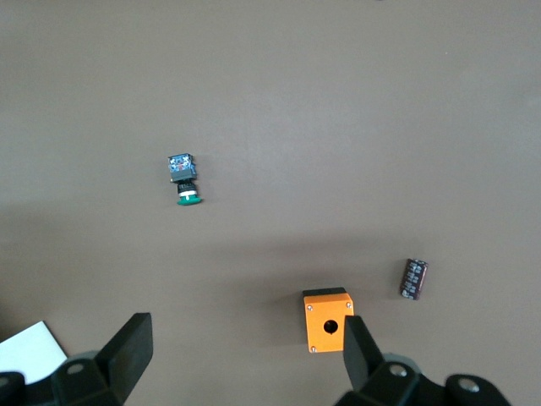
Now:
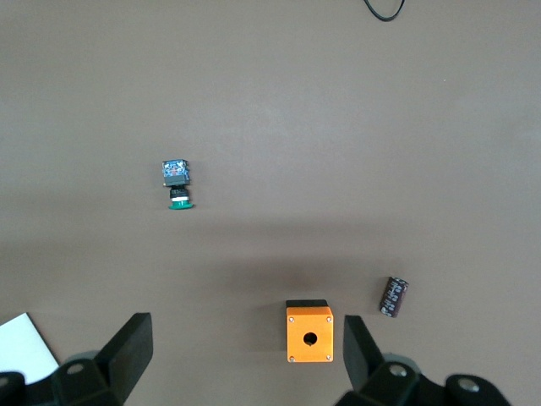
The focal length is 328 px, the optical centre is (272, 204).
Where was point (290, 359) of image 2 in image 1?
[311, 350]
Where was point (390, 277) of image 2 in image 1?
[408, 259]
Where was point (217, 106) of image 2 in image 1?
[219, 99]
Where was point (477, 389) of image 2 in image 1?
on the gripper
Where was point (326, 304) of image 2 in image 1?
[344, 290]
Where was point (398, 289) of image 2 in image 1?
[418, 270]
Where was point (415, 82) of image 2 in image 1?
[416, 57]
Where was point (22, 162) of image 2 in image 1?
[30, 170]
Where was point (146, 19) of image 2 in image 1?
[143, 19]
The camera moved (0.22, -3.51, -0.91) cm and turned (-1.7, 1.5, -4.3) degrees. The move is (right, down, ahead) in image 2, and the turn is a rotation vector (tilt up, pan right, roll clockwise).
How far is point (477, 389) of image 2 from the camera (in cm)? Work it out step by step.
In image 1: it moves with the camera, so can't triangulate
Depth by eye ~ 9.3 cm
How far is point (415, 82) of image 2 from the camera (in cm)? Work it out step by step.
In image 1: (416, 57)
Lens distortion: small
Without the rotation = (416, 57) rotated by (1.7, -1.5, 4.3) degrees = (419, 58)
Disparity in y = 58 - 82 = -24 px
Pixels from centre = 58 - 204 = -146 px
Depth = (focal length * move down - pixels from centre * move ahead) / disparity = (328 * (-3.51) - (-146) * (-0.91)) / (-24) = (-1151.28 - 132.86) / (-24) = -1284.14 / (-24) = 53.5 cm
